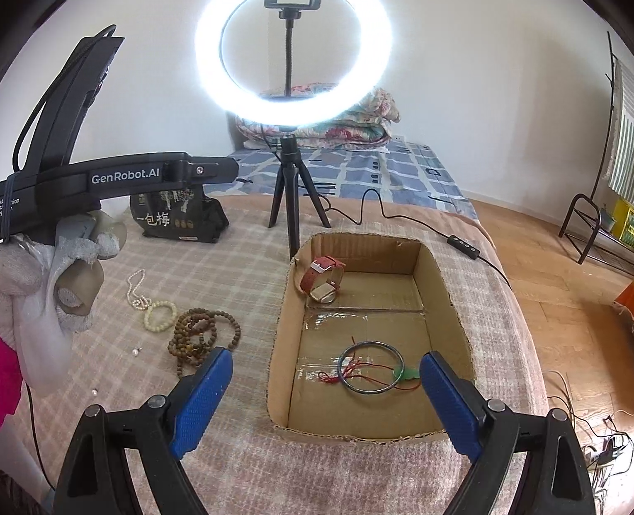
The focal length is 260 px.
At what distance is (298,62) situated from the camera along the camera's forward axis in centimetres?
123.2

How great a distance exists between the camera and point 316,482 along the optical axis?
6.15 inches

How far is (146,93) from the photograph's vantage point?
22.18 inches

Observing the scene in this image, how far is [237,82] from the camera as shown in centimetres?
104.0

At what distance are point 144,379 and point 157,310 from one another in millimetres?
118

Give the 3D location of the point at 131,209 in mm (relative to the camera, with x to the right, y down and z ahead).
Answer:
(-425, -119, 467)

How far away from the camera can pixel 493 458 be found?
0.124 ft

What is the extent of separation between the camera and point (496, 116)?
1.126m

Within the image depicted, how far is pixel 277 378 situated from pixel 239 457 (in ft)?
0.302

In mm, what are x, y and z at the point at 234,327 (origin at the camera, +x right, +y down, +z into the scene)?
(-105, 88, 302)

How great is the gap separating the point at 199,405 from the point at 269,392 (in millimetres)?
114

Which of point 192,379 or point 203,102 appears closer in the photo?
point 192,379

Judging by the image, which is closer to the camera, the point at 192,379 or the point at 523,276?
the point at 192,379

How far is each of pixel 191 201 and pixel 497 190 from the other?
5.957 feet

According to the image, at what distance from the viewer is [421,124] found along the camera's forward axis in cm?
133.4

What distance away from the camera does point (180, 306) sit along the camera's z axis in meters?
0.330

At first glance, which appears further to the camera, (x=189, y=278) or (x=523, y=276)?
(x=523, y=276)

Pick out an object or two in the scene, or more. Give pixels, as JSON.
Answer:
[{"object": "cardboard box", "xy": [444, 281]}]
